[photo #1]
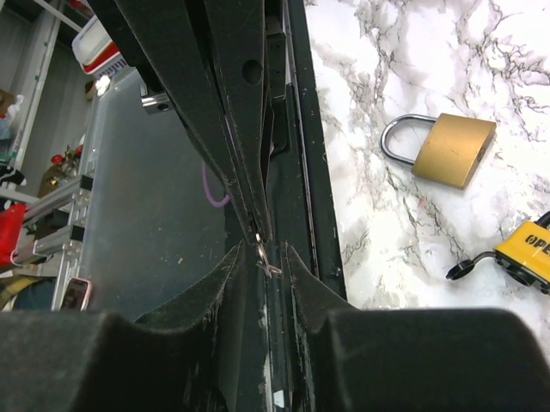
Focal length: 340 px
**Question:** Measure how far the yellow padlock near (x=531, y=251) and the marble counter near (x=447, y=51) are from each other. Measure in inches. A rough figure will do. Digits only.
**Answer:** 9

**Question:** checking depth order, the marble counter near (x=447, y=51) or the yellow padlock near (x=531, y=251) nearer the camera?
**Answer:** yellow padlock

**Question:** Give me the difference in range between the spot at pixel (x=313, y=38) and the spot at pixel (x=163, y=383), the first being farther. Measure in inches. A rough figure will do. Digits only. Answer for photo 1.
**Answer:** 17

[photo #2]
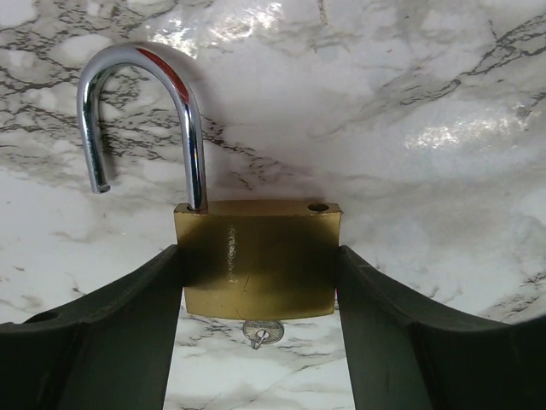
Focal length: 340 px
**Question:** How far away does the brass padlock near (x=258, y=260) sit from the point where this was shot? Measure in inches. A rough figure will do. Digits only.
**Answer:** 5

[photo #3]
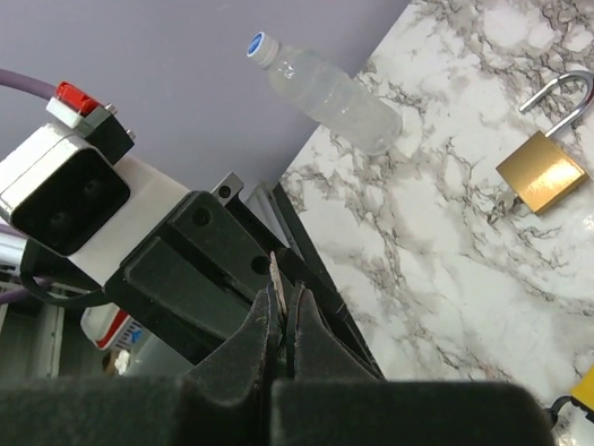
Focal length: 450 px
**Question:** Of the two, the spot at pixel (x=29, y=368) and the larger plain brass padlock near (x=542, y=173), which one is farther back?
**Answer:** spot at pixel (x=29, y=368)

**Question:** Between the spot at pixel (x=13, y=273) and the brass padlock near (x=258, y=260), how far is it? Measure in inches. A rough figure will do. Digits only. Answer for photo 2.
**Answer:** 6

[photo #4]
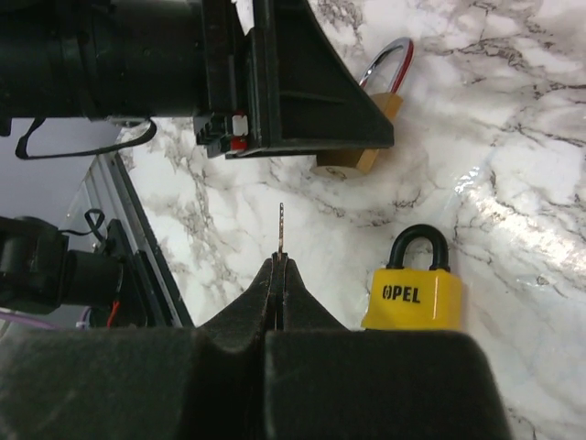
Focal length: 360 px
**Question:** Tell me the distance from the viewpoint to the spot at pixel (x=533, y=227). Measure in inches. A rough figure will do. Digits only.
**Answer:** 7

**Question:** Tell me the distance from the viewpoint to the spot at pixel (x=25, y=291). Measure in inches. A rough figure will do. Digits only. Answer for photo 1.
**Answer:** 33

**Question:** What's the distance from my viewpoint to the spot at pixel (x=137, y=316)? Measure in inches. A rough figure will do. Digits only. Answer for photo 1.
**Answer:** 20

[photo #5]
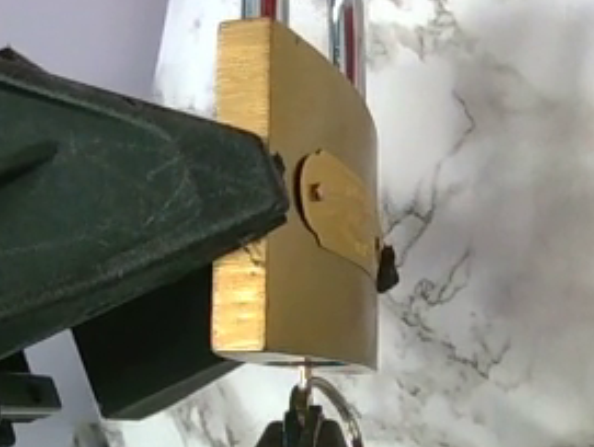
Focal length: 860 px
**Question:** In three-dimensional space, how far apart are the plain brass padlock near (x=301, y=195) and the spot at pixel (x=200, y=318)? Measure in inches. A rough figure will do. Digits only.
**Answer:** 3

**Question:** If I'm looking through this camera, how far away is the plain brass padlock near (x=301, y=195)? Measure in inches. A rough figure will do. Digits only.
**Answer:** 5

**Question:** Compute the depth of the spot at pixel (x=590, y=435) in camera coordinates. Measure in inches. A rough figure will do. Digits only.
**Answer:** 7

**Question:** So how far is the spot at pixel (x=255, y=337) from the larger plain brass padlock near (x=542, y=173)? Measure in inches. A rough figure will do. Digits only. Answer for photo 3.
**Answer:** 14

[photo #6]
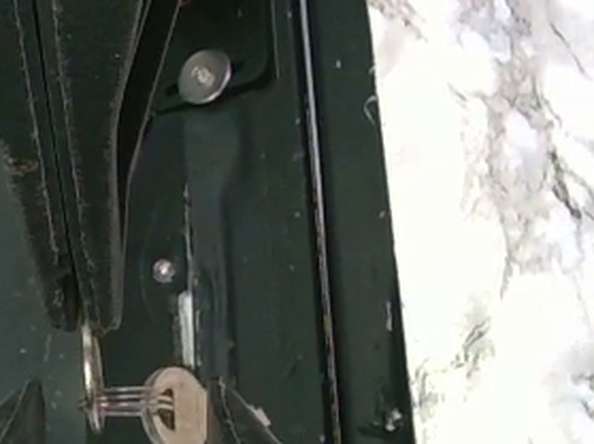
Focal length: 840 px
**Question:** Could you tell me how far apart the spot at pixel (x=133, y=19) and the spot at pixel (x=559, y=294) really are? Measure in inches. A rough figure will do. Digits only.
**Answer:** 10

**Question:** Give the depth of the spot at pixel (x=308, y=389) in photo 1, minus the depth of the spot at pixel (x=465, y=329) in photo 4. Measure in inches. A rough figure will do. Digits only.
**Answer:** -5

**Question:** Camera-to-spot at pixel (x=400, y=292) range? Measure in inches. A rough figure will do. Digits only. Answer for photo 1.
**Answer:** 12

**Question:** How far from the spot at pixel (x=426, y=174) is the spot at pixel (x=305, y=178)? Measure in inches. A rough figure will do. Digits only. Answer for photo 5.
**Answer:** 5

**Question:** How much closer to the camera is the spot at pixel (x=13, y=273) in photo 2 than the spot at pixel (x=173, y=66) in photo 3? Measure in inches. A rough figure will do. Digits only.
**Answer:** 17

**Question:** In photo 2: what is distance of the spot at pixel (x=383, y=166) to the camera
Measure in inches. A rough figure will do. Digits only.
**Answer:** 5

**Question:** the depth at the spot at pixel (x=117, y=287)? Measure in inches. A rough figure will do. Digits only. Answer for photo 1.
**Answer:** 22

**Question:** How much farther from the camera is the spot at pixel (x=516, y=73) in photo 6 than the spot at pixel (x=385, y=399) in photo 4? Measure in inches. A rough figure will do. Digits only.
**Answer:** 13

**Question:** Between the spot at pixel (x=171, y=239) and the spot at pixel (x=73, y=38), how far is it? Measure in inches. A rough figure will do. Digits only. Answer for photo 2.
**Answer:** 4

